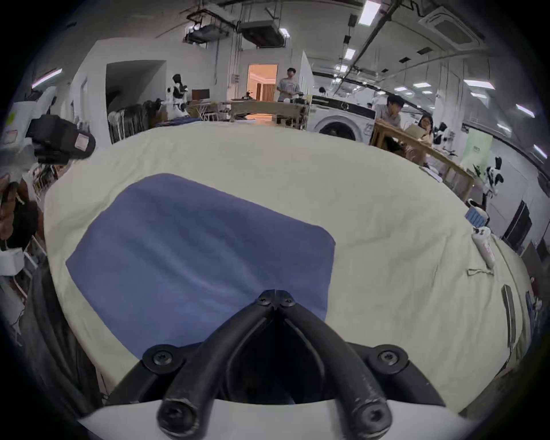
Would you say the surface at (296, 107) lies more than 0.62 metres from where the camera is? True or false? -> True.
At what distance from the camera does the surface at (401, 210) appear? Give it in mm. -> 245 millimetres.
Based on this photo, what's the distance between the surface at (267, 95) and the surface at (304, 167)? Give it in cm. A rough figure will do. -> 688 centimetres.
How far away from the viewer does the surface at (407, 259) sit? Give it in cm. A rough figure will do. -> 16 centimetres.
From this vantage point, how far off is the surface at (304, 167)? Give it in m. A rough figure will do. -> 0.33 metres.
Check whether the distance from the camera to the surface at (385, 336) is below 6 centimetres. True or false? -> False.
